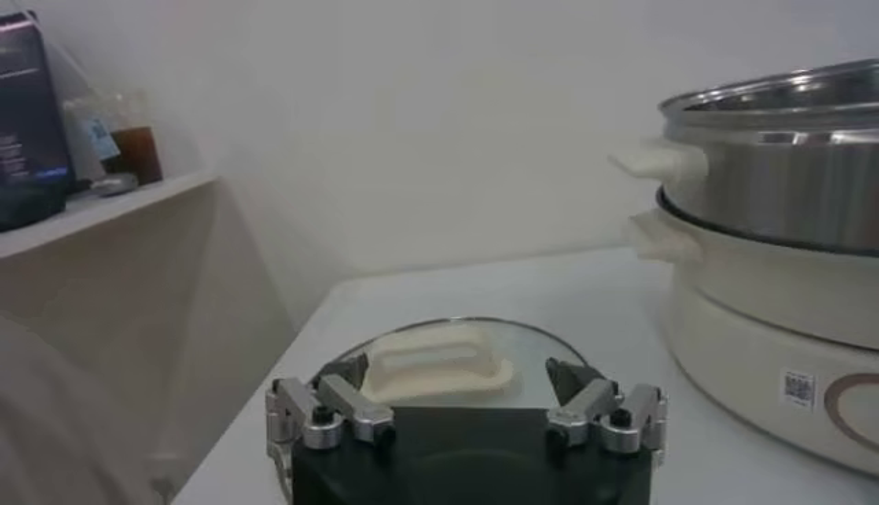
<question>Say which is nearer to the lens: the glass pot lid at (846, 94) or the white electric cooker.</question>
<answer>the white electric cooker</answer>
